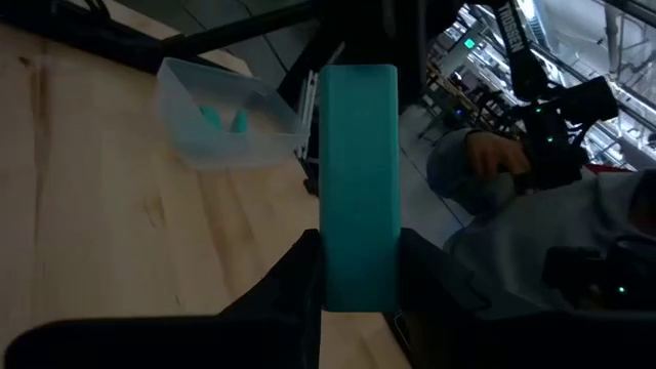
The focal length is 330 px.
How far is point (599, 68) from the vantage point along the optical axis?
382.7cm

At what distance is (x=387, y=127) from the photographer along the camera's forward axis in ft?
0.334

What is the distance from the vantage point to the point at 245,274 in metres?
0.323

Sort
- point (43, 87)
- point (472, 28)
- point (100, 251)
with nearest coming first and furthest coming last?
point (100, 251) < point (43, 87) < point (472, 28)

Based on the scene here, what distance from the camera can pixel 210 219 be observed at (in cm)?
34.2

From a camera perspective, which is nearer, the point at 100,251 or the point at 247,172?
the point at 100,251

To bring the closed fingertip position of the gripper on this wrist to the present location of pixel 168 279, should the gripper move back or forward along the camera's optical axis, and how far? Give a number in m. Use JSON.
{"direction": "forward", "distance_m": 0.160}

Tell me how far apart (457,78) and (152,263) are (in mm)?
4328

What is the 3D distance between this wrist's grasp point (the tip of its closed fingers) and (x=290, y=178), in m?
0.395

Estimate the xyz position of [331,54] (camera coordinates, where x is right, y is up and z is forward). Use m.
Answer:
(0.002, 0.224, 0.558)

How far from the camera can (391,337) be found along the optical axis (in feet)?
1.297

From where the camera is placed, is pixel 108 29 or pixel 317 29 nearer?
pixel 108 29

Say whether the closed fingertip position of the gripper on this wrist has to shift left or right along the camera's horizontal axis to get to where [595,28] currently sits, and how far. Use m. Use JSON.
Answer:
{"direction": "right", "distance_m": 3.011}

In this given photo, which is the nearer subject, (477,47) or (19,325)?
(19,325)

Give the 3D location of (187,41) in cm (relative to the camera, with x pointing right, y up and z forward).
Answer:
(-19.5, 19.9, 45.0)

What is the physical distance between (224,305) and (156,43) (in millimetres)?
365

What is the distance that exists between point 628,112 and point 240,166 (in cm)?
480.0

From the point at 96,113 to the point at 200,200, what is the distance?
5.47 inches

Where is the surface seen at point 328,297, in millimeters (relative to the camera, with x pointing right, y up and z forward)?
(-1, -32, 97)

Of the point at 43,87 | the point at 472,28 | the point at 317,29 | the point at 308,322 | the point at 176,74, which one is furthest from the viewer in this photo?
the point at 472,28

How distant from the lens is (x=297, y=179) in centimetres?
50.8

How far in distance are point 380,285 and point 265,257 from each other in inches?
10.87

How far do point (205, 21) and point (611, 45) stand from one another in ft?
14.154

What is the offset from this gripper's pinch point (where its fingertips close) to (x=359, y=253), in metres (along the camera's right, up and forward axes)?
(-0.002, 0.000, -0.011)

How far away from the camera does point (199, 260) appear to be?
30.0 cm

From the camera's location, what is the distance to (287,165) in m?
0.519

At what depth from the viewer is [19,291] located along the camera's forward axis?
8.01 inches
